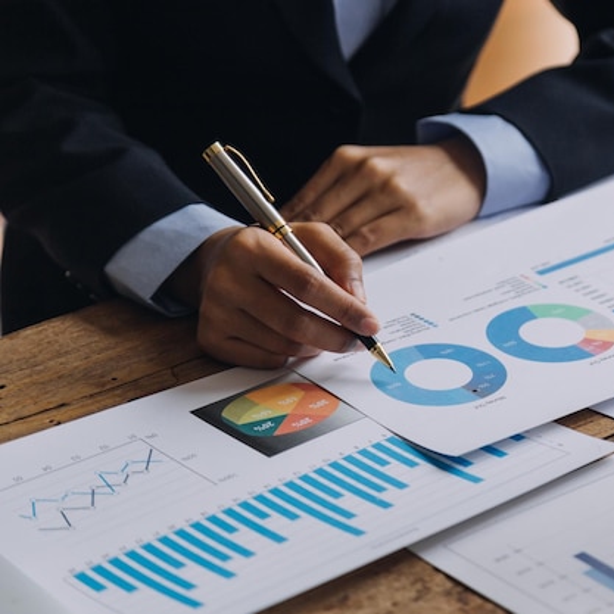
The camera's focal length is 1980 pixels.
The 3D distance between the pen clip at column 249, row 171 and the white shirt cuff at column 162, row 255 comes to 0.082 m.
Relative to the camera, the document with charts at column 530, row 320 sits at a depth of 1.117 m.
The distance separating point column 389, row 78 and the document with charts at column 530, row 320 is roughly 0.364 m.
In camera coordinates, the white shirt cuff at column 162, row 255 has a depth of 1.177 m.
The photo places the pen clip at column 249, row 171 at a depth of 1.138 m.
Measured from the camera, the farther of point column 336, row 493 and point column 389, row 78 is point column 389, row 78.
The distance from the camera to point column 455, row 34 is 1.425 m.
